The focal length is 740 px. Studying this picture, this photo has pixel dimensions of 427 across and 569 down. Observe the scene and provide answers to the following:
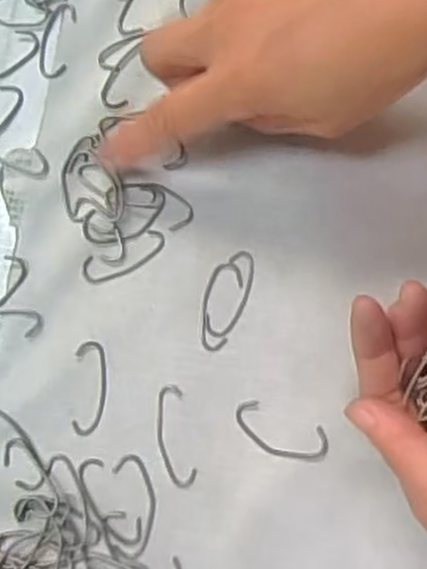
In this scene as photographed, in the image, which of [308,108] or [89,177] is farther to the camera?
[89,177]

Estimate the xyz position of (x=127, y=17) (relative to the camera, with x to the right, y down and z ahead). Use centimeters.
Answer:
(-3.9, -12.0, 32.1)

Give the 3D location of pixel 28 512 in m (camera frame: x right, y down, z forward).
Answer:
(-0.074, 0.090, 0.304)

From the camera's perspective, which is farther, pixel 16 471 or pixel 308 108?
pixel 16 471

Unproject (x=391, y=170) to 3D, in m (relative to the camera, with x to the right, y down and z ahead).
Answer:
(0.076, -0.049, 0.313)

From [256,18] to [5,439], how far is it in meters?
0.193

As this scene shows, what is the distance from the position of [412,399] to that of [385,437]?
0.025 meters

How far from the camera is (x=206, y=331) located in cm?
31.1

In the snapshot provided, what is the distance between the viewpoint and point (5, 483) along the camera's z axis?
306mm

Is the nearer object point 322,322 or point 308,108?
point 308,108

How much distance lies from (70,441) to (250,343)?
0.083 metres

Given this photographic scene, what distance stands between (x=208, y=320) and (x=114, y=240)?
52 mm

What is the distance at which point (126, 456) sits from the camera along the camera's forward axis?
0.306 meters

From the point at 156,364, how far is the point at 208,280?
41 mm

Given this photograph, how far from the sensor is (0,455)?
0.307 metres

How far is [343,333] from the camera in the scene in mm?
307

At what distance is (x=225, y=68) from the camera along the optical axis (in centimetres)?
25.5

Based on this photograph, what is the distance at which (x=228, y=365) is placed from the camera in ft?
1.013

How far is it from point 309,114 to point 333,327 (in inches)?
3.70

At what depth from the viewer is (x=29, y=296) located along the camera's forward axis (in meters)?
0.312

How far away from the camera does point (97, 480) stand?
1.002 ft
